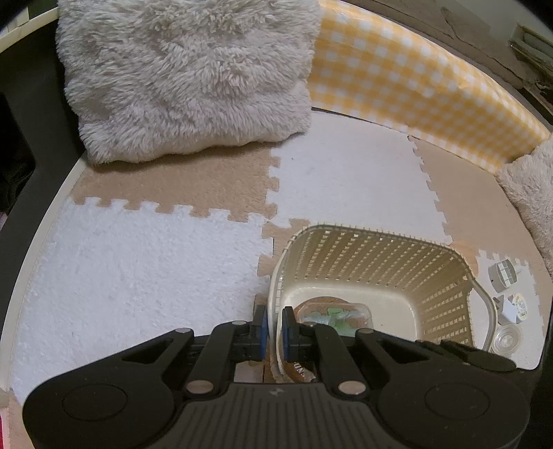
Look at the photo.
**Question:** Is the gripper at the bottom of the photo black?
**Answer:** Yes, the gripper is black.

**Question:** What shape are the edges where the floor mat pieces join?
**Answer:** The edges have interlocking tabs, like jigsaw puzzle pieces.

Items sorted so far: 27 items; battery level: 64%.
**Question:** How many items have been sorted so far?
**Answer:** So far, 27 items have been sorted.

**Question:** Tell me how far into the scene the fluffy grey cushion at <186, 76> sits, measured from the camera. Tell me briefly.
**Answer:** I'd say 226 mm.

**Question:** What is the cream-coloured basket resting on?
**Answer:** The basket is resting on the floor mat.

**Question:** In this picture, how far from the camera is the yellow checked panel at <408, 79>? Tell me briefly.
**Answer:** Somewhere near 343 mm.

